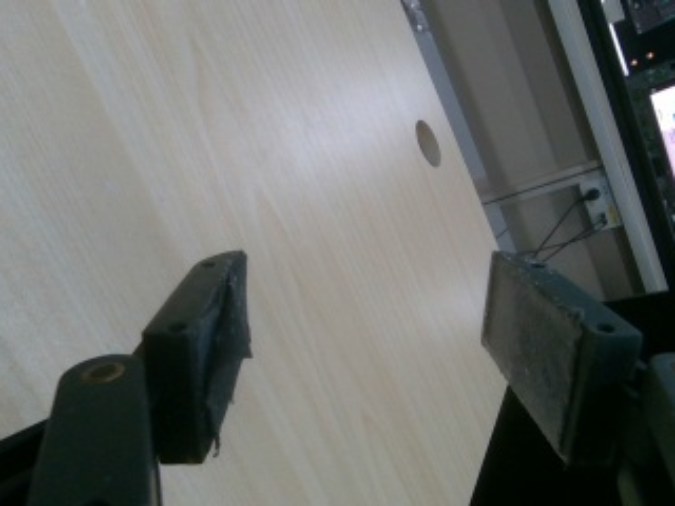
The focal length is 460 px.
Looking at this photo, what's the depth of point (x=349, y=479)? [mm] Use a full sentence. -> The estimated depth of point (x=349, y=479) from the camera is 254 mm.
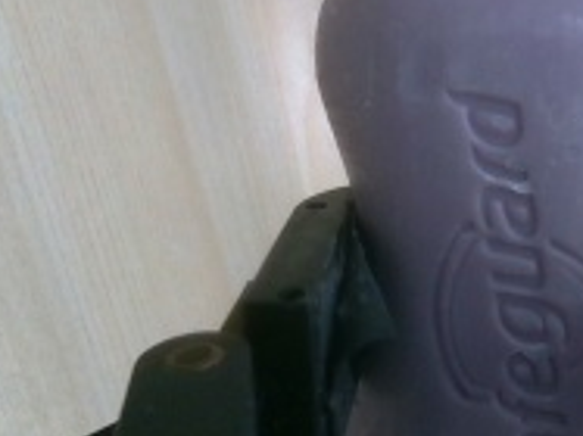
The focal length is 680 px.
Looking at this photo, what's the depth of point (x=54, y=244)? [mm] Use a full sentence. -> The estimated depth of point (x=54, y=244) from the camera is 187 mm.
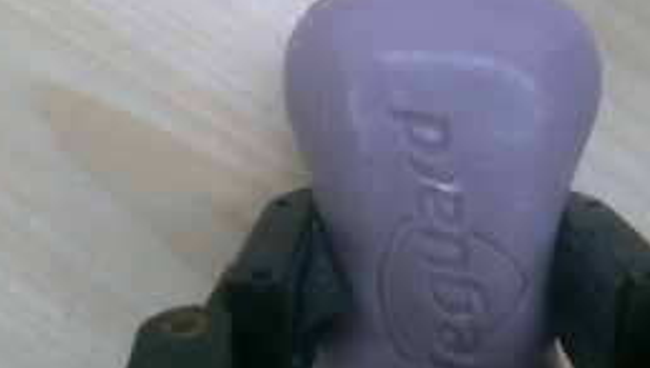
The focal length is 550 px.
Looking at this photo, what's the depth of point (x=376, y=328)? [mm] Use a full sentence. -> The estimated depth of point (x=376, y=328) from the camera is 79 mm.
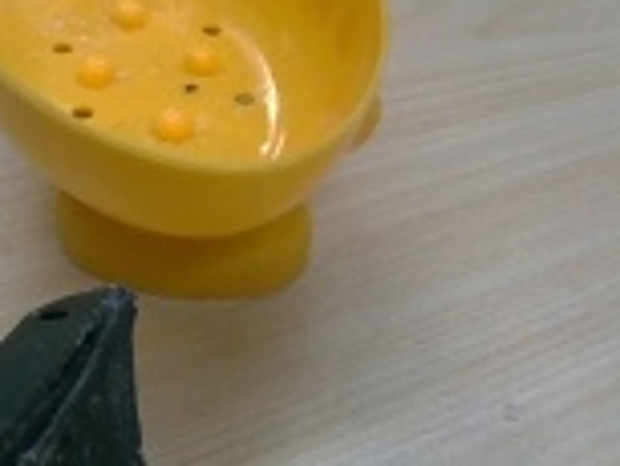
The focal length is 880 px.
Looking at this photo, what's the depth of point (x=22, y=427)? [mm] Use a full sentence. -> The estimated depth of point (x=22, y=427) from the camera is 71 mm.
